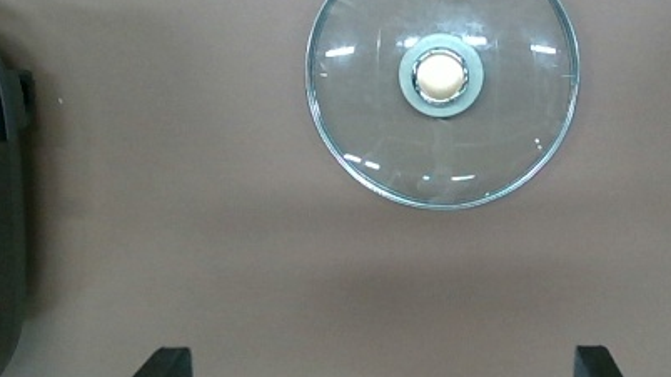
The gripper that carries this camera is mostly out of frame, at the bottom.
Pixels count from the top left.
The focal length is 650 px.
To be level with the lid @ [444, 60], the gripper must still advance 0.37 metres.
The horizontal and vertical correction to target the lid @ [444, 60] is 0.03 metres to the right and 0.08 metres up.
